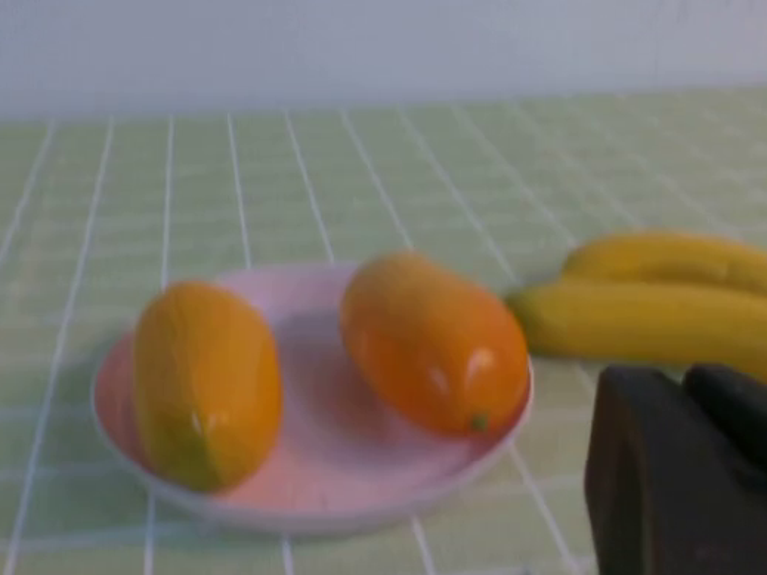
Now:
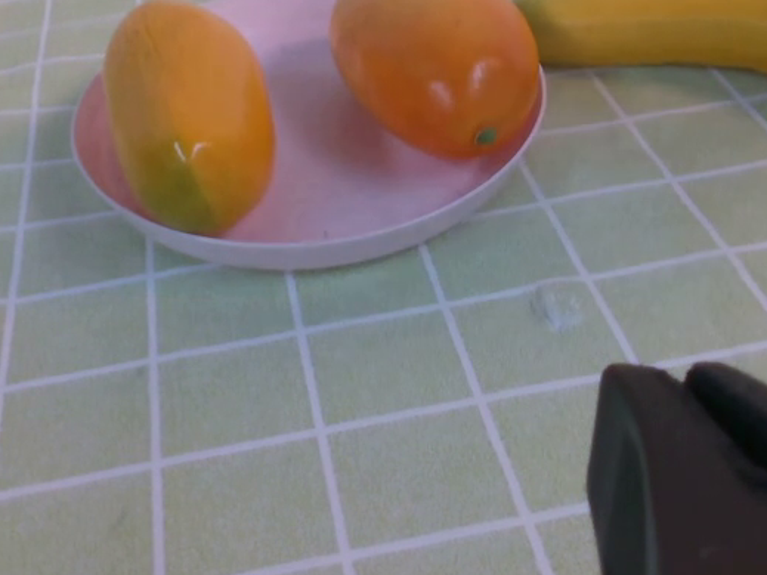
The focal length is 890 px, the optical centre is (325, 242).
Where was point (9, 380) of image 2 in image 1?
out of view
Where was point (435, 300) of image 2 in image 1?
[425, 574]
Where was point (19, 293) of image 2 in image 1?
[23, 537]
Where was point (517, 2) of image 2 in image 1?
[509, 300]
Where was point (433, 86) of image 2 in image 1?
[431, 374]
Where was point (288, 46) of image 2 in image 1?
[298, 316]
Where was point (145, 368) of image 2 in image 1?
out of view
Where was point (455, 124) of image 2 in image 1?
[450, 405]
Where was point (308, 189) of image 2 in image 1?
[308, 454]
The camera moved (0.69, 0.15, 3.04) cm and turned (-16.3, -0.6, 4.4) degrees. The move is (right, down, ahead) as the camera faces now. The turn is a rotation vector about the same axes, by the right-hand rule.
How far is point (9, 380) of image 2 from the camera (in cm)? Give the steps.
In image 1: out of view, so can't triangulate
Estimated depth ≈ 30.1 cm
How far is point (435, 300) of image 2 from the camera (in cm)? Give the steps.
In image 1: (425, 574)
Lens distortion: small
Corrected for the turn = (425, 574) rotated by (16.3, 0.6, -4.4) degrees = (443, 299)
Disparity in x = 443 - 435 = 8 px, too small to triangulate
Estimated depth ≈ 30.9 cm
